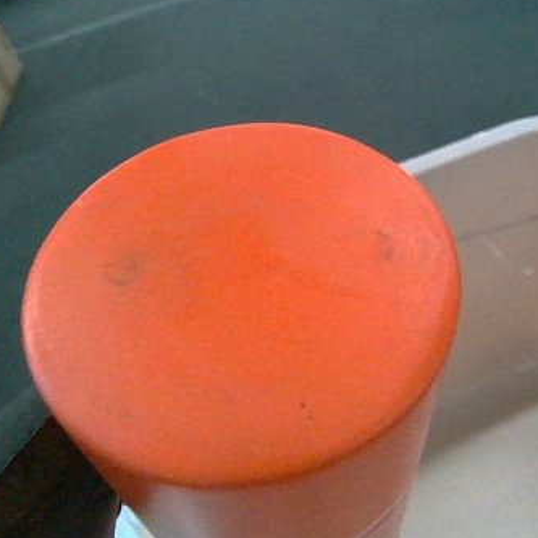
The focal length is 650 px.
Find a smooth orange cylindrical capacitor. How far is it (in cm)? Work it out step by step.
Pixel: (246, 327)
Opposite edges: (26, 291), (431, 403)
Apparent span = sqrt((431 - 26)^2 + (403 - 291)^2) = 420 px
True span: about 4.3 cm
Distance = focal length * true span / apparent span = 650 * 4.3 / 420 = 6.7 cm
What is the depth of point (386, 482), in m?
0.070
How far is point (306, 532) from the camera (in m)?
0.070
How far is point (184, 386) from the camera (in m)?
0.062
